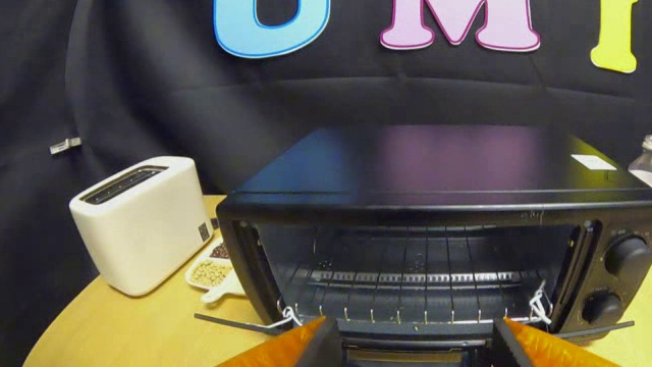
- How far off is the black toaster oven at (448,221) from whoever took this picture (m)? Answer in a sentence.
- The camera is separated from the black toaster oven at (448,221) by 0.193 m.
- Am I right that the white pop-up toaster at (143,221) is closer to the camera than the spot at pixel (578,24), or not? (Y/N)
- Y.
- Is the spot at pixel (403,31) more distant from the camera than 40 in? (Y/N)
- N.
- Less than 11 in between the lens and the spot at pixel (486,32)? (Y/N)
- N.
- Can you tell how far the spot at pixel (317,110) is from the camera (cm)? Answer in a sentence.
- From the lens, the spot at pixel (317,110) is about 74.8 cm away.
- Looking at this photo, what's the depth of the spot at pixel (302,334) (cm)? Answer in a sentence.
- Seen from the camera, the spot at pixel (302,334) lies at a depth of 13.0 cm.
